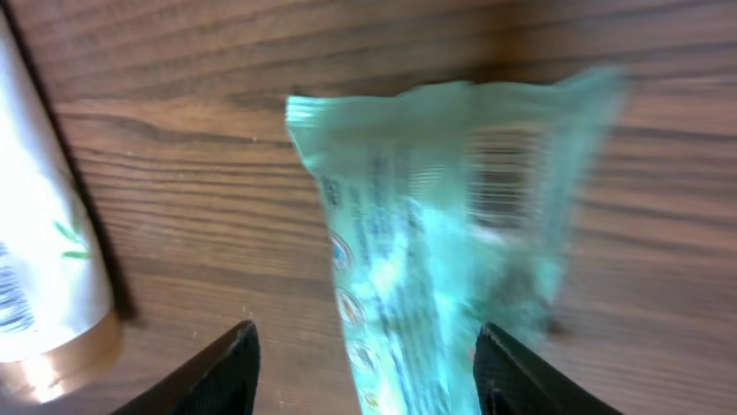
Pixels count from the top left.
Operator: is the surface at <446, 209> further away than 6 centimeters from cam
Return JSON.
Robot: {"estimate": true}
Operator: Measure how far the surface at <283, 171> and the surface at <323, 186> are from each other. Measure in cm. Return JSON.
Robot: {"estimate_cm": 1.6}
Operator: quick q: the surface at <323, 186> under 26 centimeters from the cam? Return JSON.
Robot: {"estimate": true}
